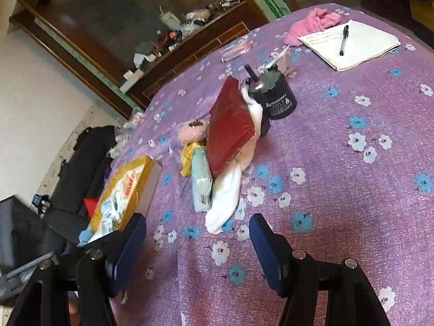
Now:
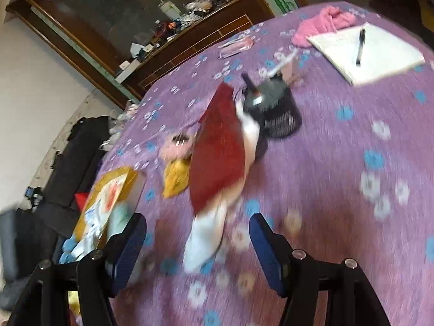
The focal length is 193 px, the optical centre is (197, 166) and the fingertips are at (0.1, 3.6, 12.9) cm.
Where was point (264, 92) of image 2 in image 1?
[264, 80]
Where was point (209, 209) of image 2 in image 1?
[226, 174]
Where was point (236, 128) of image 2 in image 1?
[244, 108]
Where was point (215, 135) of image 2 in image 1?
[227, 115]
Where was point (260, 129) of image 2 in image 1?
[263, 108]
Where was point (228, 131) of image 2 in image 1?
[238, 110]
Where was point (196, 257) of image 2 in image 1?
[217, 217]
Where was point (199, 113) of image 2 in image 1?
[208, 107]
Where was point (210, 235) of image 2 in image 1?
[229, 195]
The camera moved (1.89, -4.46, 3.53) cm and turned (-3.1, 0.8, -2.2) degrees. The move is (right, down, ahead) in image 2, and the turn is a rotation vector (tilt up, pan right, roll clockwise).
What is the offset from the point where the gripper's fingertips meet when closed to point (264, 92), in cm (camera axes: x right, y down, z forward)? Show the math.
In image 1: (264, 80)
Lens distortion: too large to triangulate
Depth ≈ 18.9 cm
Right of the camera ≈ 7.3 cm
Down from the camera ≈ -8.1 cm
From the fingertips = (right, down, depth) − fingertips = (7.3, -8.1, 18.9) − (0.1, 3.6, 12.9) = (7.2, -11.7, 6.0) cm
Between the fingers? no
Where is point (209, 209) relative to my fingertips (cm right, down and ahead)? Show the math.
In image 1: (226, 174)
Lens distortion: small
Corrected for the turn = (226, 174) rotated by (3.1, -0.8, 2.2) degrees = (223, 165)
Disparity in y = 165 − 209 = -44 px
Pixels from centre = 165 − 166 = -1 px
Depth = (focal length × move down − pixels from centre × move ahead) ÷ disparity = (193 × (-4.46) − (-1) × 3.53) ÷ (-44) = (-860.78 − (-3.53)) ÷ (-44) = -857.25 ÷ (-44) = 19.5 cm
Right of the camera = (x − centre x) × depth ÷ focal length = (209 − 197) × 19.5 ÷ 193 = 1.2 cm
Down from the camera = (y − centre y) × depth ÷ focal length = (209 − 166) × 19.5 ÷ 193 = 4.3 cm
From the fingertips = (right, down, depth) − fingertips = (1.2, 4.3, 19.5) − (0.1, 3.6, 12.9) = (1.1, 0.7, 6.6) cm
Between the fingers? no
